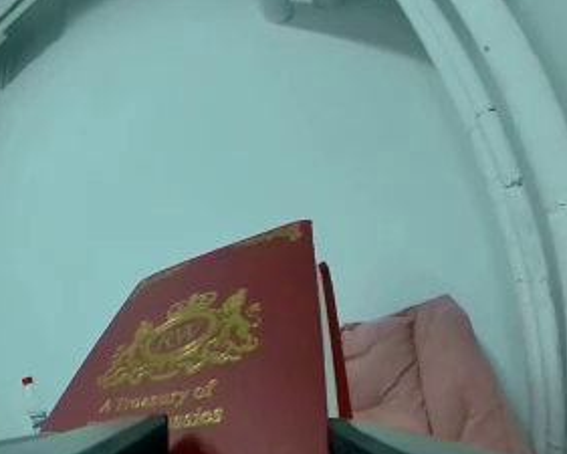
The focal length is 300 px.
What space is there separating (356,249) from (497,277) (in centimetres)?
45.3

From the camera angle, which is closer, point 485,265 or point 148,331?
point 148,331

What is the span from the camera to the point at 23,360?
43.53 inches

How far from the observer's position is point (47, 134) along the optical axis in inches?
48.66

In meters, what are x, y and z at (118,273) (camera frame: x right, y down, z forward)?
(-0.636, 0.167, 1.059)

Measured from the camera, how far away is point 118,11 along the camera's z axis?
4.145 ft

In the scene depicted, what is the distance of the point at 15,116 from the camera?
4.328 feet

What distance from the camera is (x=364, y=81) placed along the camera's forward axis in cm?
100.7

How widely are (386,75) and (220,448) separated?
1150mm

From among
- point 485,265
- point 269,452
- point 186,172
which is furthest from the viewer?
point 186,172

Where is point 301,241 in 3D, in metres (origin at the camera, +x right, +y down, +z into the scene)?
(0.009, 0.007, 0.150)

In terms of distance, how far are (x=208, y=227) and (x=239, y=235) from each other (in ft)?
0.37

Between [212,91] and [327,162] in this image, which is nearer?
[327,162]

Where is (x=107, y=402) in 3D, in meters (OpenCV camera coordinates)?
(-0.074, 0.073, 0.102)

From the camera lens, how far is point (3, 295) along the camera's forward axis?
3.863ft

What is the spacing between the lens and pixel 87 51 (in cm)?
126.0

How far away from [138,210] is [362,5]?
3.769 feet

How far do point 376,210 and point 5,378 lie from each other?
6.521ft

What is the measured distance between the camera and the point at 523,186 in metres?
0.53

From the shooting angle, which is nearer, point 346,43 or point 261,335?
point 261,335

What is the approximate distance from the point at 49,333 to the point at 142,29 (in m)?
1.46

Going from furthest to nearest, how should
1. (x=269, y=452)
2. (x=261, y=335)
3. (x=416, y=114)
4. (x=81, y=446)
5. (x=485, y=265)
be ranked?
(x=416, y=114), (x=485, y=265), (x=261, y=335), (x=269, y=452), (x=81, y=446)

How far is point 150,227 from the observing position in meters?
1.06
